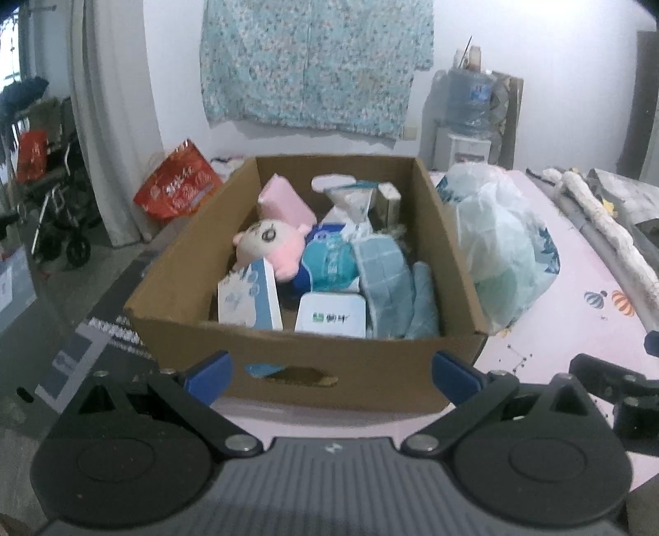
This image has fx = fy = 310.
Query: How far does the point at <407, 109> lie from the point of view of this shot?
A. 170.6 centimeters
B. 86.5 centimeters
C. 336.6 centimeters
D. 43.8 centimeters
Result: A. 170.6 centimeters
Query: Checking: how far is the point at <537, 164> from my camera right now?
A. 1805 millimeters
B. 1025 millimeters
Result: A. 1805 millimeters
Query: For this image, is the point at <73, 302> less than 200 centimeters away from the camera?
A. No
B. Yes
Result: B. Yes
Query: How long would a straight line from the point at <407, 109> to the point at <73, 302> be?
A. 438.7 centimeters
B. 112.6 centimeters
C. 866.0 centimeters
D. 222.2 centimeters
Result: D. 222.2 centimeters
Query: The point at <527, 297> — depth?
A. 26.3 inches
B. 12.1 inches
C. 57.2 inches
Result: B. 12.1 inches
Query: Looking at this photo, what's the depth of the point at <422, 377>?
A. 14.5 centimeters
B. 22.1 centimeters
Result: B. 22.1 centimeters
